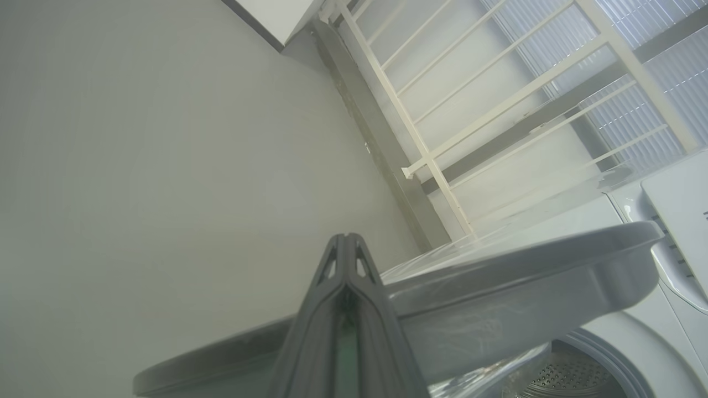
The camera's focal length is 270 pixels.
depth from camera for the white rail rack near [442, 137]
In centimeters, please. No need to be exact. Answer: 115
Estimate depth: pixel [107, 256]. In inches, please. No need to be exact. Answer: 19
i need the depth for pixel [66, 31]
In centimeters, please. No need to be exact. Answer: 64
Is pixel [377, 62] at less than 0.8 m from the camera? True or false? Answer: false
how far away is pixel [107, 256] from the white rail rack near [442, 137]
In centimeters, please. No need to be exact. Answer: 113
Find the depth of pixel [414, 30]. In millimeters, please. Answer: 1164
